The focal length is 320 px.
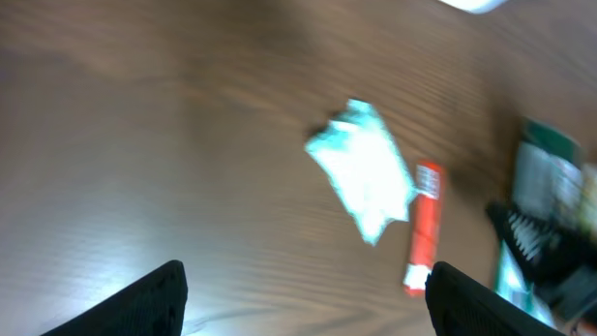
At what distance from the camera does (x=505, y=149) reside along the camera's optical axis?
1.416 feet

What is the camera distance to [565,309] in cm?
24.6

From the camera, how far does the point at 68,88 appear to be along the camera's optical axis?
24.5 centimetres

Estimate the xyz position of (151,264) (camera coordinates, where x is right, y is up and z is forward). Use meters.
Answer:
(-0.126, -0.083, 0.271)

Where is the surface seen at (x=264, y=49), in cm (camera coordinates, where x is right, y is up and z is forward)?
(-3.2, 11.3, 30.2)

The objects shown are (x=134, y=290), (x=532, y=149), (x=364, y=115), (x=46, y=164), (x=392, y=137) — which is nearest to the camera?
(x=134, y=290)

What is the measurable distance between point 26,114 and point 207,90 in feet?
0.44

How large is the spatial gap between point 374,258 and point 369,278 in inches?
0.93

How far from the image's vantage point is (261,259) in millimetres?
306

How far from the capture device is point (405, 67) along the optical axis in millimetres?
364

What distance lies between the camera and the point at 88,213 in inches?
9.94

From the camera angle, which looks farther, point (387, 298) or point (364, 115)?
point (387, 298)

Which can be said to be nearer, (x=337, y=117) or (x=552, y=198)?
(x=337, y=117)

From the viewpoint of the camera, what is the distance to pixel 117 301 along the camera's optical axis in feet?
0.23

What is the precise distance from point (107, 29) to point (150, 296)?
10.05 inches

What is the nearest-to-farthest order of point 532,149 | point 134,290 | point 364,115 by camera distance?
1. point 134,290
2. point 364,115
3. point 532,149

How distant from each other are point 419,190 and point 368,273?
0.12 m

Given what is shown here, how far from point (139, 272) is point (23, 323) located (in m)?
0.08

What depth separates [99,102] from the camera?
25.3 cm

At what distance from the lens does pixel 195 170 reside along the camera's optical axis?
28.2cm

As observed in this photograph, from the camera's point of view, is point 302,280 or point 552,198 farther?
point 552,198

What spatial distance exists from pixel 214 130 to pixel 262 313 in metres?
0.18

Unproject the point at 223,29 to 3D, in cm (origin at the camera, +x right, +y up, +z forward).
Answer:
(-6.8, 12.7, 28.7)
